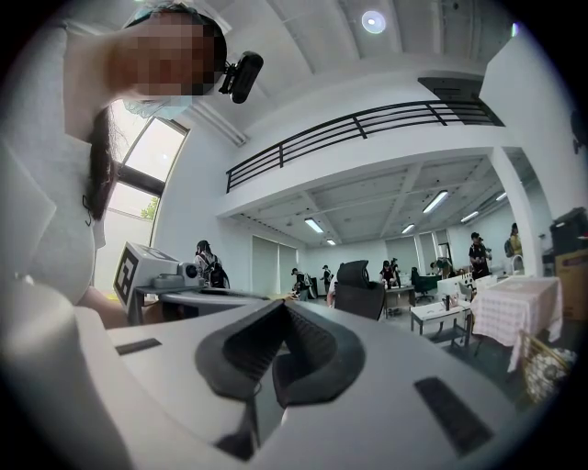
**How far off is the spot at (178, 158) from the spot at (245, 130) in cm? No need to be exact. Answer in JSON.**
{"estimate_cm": 190}

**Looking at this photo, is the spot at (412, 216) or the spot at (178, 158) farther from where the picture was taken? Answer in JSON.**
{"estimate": "spot at (412, 216)"}

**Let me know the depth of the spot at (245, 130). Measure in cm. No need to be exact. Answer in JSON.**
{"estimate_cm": 305}

